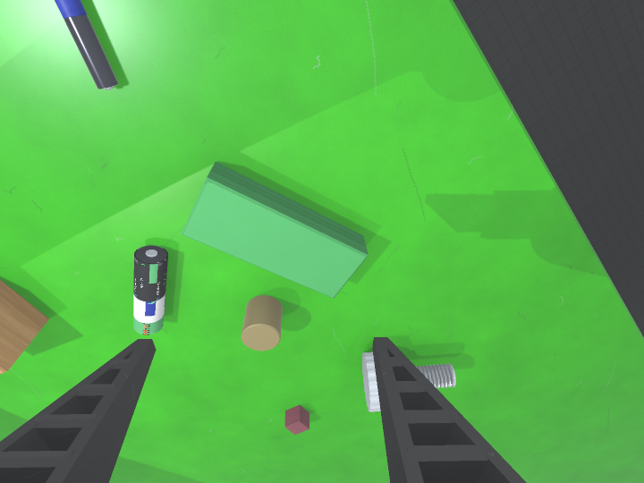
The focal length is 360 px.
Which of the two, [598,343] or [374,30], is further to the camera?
[598,343]

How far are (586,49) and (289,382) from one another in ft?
3.82

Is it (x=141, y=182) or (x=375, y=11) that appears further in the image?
(x=141, y=182)

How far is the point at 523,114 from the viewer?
1.05 metres

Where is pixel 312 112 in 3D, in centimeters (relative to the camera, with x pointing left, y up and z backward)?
(0.5, 7.5, -20.6)

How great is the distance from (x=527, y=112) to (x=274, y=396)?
1086 mm

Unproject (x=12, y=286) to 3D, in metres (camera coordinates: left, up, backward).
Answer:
(0.230, -0.034, -0.266)

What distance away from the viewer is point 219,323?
296 mm

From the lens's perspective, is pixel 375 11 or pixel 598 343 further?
pixel 598 343

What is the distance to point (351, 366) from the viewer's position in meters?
0.34

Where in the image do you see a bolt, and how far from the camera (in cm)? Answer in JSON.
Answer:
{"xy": [433, 373], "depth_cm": 30.5}

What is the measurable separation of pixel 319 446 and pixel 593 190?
4.175ft

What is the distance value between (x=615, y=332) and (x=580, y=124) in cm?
100.4

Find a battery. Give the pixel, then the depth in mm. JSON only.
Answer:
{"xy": [88, 43], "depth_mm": 174}

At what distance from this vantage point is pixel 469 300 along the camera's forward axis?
296 millimetres

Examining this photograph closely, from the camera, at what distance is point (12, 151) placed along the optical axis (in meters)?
0.21

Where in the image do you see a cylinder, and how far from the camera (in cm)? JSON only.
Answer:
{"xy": [262, 323], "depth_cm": 25.6}

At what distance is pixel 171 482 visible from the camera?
445 mm

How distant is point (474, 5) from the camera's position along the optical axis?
0.89m

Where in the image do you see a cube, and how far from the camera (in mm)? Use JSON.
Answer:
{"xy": [297, 419], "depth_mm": 353}

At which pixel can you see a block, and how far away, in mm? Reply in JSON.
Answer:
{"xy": [274, 232], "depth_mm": 219}

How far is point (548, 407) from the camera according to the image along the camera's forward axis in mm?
390
